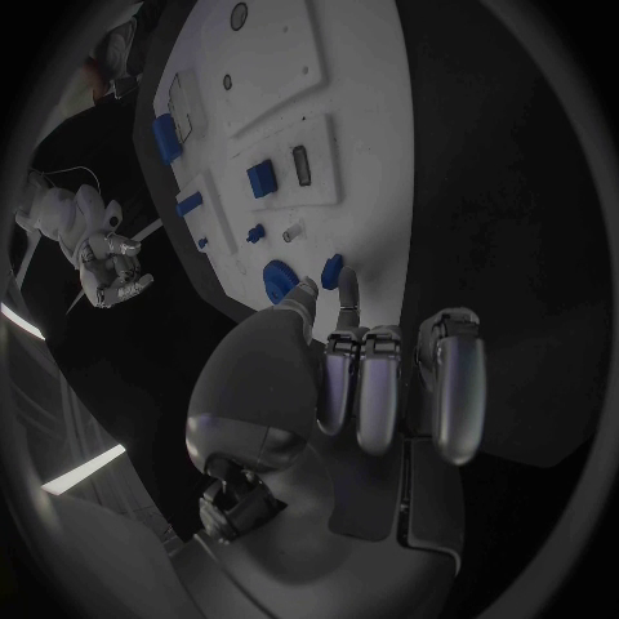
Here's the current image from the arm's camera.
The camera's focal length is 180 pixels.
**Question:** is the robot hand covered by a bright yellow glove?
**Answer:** no, there's no yellow glove on it.

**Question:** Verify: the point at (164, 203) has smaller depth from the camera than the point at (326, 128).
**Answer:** nope

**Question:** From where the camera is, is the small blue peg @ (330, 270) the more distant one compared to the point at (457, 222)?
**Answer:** yep

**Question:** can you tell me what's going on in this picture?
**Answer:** a grey robot hand reaches over a white table with blue pieces and pale boards on it, with another robot hand off to the left.

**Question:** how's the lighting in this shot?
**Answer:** pretty dim, with dark edges

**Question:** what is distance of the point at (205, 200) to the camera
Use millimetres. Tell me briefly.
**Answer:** About 199 mm.

